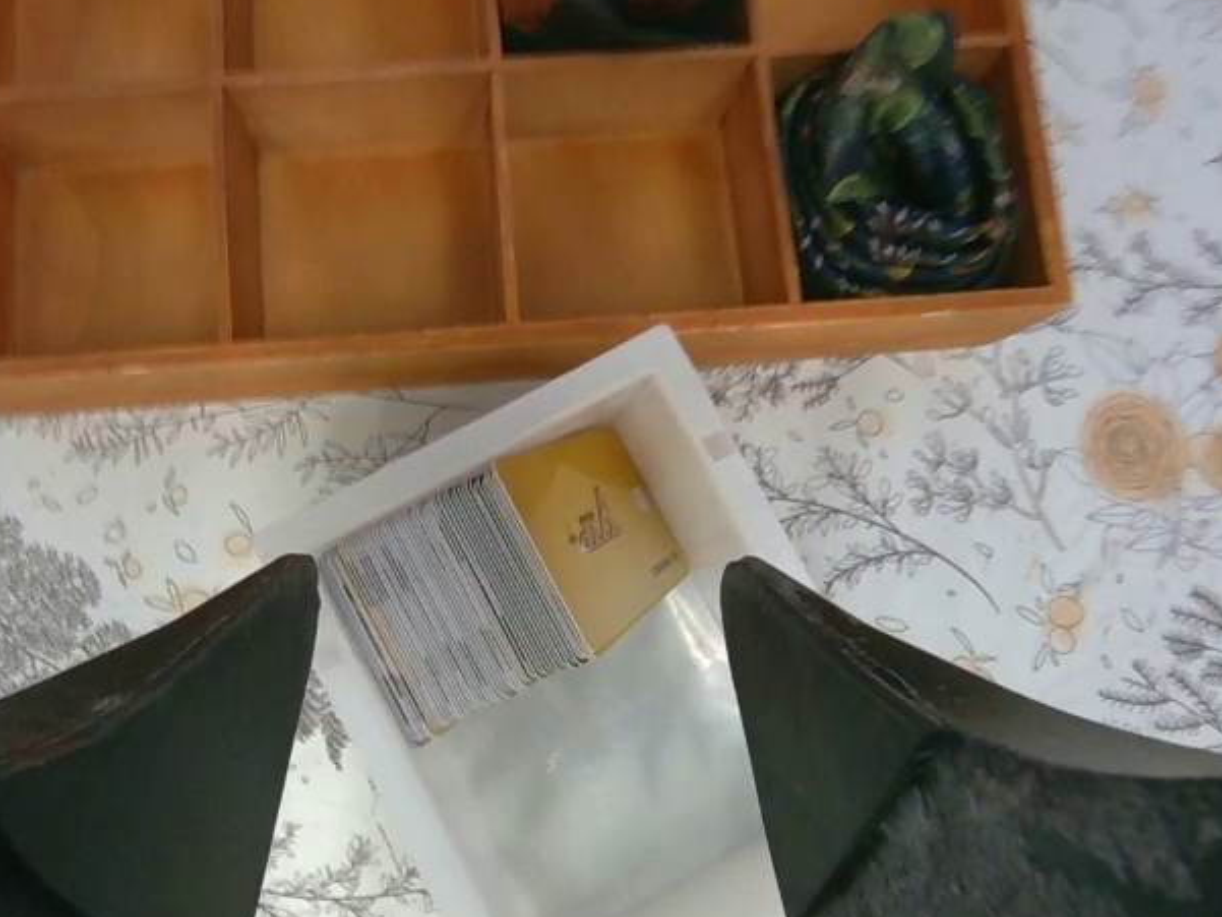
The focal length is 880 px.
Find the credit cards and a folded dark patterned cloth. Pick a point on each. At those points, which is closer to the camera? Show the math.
Credit cards: pixel (486, 598), depth ~ 22.2 cm
Folded dark patterned cloth: pixel (897, 161), depth ~ 26.1 cm
Compare the depths: 22.2 < 26.1
Closer: credit cards
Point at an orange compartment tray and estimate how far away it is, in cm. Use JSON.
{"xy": [263, 358], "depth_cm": 25.3}
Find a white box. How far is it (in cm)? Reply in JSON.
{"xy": [629, 781], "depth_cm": 28.6}
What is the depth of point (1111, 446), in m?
0.313
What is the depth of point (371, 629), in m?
0.220
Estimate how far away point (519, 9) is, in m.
0.266
